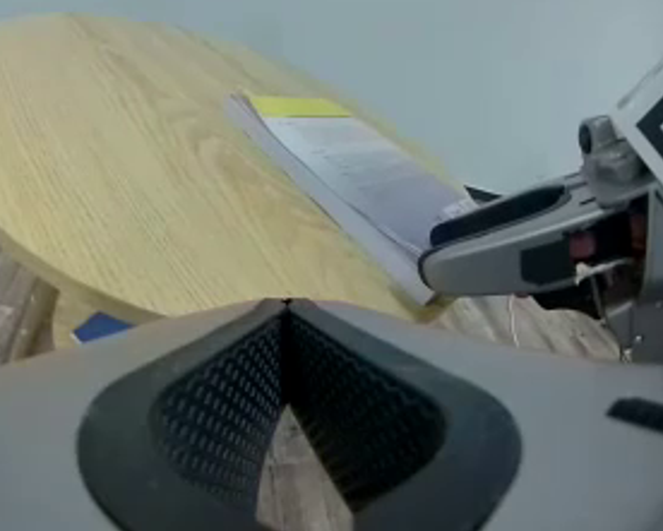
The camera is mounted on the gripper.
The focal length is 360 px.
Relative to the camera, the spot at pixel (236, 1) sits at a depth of 1.3 m.
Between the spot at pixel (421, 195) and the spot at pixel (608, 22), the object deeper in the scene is the spot at pixel (608, 22).
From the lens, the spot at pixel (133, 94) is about 0.3 m away.
